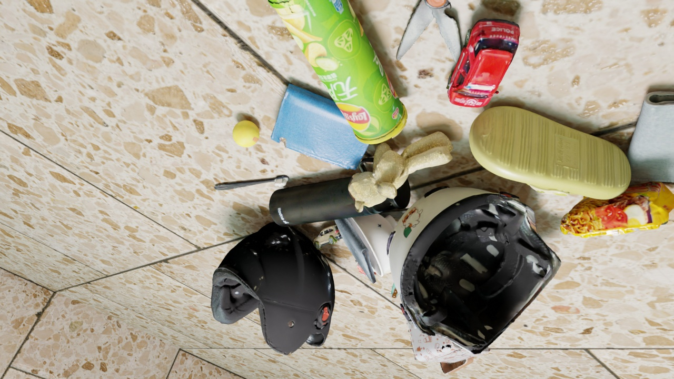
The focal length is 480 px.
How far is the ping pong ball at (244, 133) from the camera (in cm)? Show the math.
Edge pixels: (245, 119), (246, 147)
Actual size across the view ≈ 4.2 cm
Size in pixels = √((246 - 245)² + (147 - 119)²) = 28 px
Depth = focal length · actual size / size in pixels = 480 · 4.2 / 28 = 72.0 cm
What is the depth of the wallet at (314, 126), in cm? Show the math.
Edge pixels: (278, 111), (368, 146)
Actual size across the view ≈ 13.4 cm
Size in pixels = √((368 - 278)² + (146 - 111)²) = 97 px
Depth = focal length · actual size / size in pixels = 480 · 13.4 / 97 = 66.3 cm
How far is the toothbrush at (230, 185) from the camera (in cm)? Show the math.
Edge pixels: (214, 188), (288, 180)
Actual size across the view ≈ 13.6 cm
Size in pixels = √((288 - 214)² + (188 - 180)²) = 74 px
Depth = focal length · actual size / size in pixels = 480 · 13.6 / 74 = 88.2 cm
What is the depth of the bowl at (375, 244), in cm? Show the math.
Edge pixels: (359, 216), (388, 273)
Actual size across the view ≈ 10.8 cm
Size in pixels = √((388 - 359)² + (273 - 216)²) = 64 px
Depth = focal length · actual size / size in pixels = 480 · 10.8 / 64 = 81.0 cm
